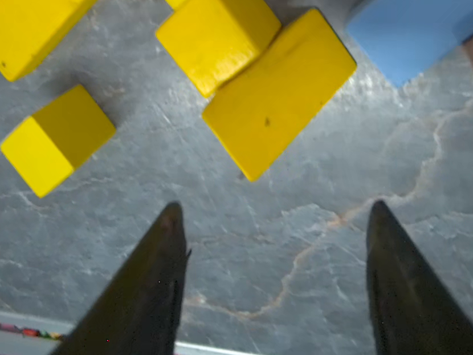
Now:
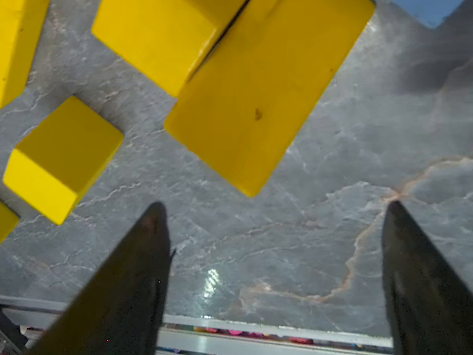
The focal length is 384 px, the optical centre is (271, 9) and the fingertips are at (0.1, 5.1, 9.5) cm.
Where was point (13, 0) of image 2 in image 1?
out of view
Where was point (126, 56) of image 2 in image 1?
[176, 57]
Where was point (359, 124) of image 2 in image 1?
[323, 155]
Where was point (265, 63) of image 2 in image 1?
[278, 87]
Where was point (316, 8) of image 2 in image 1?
[319, 57]
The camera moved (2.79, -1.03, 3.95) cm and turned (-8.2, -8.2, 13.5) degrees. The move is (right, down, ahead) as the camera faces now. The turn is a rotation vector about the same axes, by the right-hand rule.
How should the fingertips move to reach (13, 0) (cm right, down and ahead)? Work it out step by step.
In image 1: out of view, so can't triangulate
Estimated depth ≈ 13.1 cm
Right of the camera = (x − centre x) × depth / focal length = (13 − 271) × 13.1 / 384 = -8.8 cm
Down from the camera = (y − centre y) × depth / focal length = (0 − 9) × 13.1 / 384 = -0.3 cm
Offset = (right, down, depth) − fingertips = (-8.8, -0.3, 13.1) − (0.1, 5.1, 9.5) = (-8.9, -5.4, 3.6) cm
Between the fingers? no
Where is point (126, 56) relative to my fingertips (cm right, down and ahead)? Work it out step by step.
In image 1: (176, 57)
Lens distortion: small
Without the rotation = (176, 57) rotated by (8.2, 8.2, -13.5) degrees = (240, 16)
Parallax in x = 240 − 126 = 114 px
Pixels from centre = 240 − 271 = -31 px
Depth = (focal length × move right − pixels from centre × move ahead) / parallax = (384 × 2.79 − (-31) × 3.95) / 114 = (1071.36 − (-122.45)) / 114 = 1193.81 / 114 = 10.5 cm
Right of the camera = (x − centre x) × depth / focal length = (126 − 271) × 10.5 / 384 = -4.0 cm
Down from the camera = (y − centre y) × depth / focal length = (56 − 9) × 10.5 / 384 = 1.3 cm
Offset = (right, down, depth) − fingertips = (-4.0, 1.3, 10.5) − (0.1, 5.1, 9.5) = (-4.1, -3.8, 1.0) cm
Between the fingers? no
